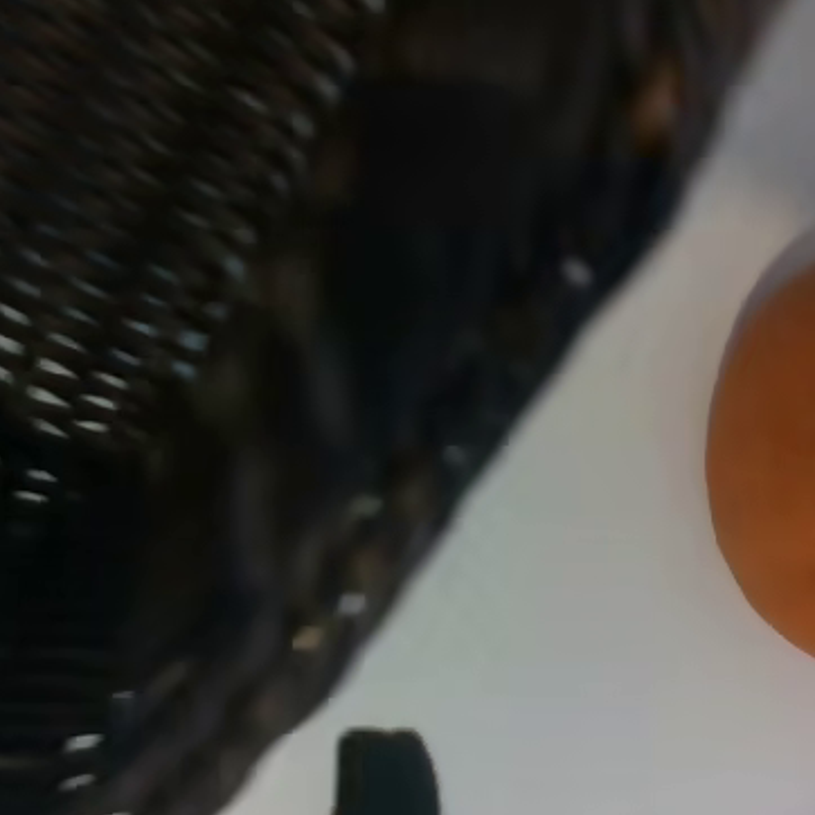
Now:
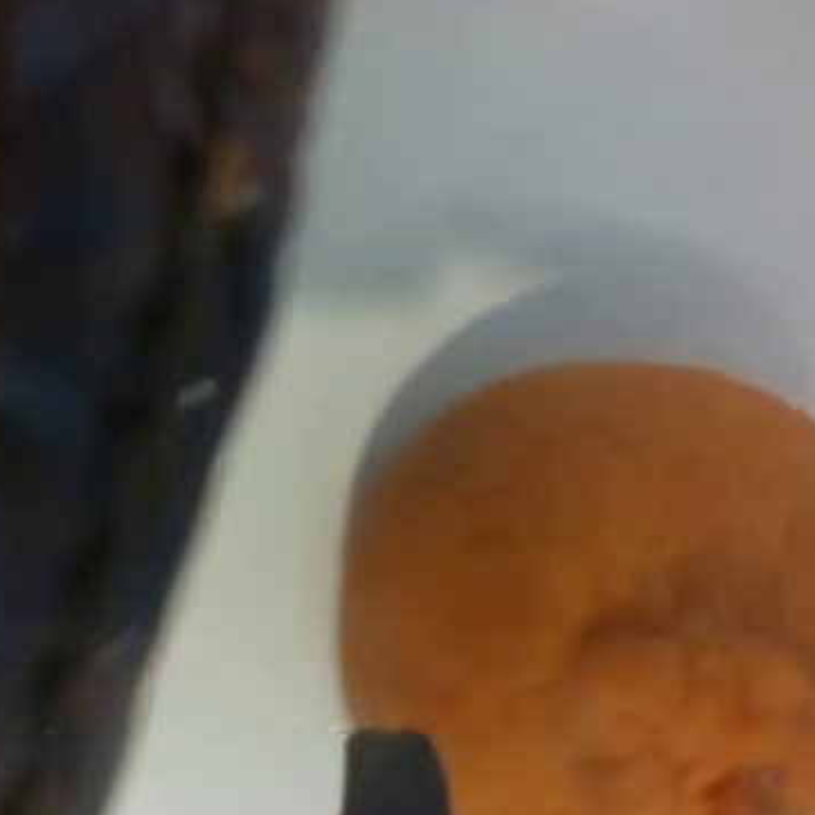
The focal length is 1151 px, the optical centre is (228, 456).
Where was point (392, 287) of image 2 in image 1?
[743, 162]
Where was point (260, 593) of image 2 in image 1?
[584, 391]
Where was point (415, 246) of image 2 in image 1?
[768, 132]
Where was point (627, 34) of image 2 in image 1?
out of view
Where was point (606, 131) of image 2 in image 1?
out of view
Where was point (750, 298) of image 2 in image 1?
out of view
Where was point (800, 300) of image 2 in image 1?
out of view
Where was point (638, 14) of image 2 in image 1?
out of view
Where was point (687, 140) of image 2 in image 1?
out of view
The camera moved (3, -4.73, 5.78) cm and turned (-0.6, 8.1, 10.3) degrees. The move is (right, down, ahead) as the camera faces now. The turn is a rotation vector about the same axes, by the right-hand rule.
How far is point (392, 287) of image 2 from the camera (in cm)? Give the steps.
Match in image 1: (743, 162)
Lens distortion: small
Corrected for the turn = (743, 162) rotated by (0.6, -8.1, -10.3) degrees = (502, 94)
Disparity in y = 94 - 287 = -193 px
Pixels from centre = 94 - 456 = -362 px
Depth = (focal length × move down - pixels from centre × move ahead) / disparity = (1151 × (-4.73) - (-362) × 5.78) / (-193) = (-5444.23 - (-2092.36)) / (-193) = -3351.87 / (-193) = 17.4 cm
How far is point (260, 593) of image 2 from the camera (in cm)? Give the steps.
Match in image 1: (584, 391)
Lens distortion: small
Corrected for the turn = (584, 391) rotated by (0.6, -8.1, -10.3) degrees = (395, 335)
Disparity in y = 335 - 593 = -258 px
Pixels from centre = 335 - 456 = -121 px
Depth = (focal length × move down - pixels from centre × move ahead) / disparity = (1151 × (-4.73) - (-121) × 5.78) / (-258) = (-5444.23 - (-699.38)) / (-258) = -4744.85 / (-258) = 18.4 cm
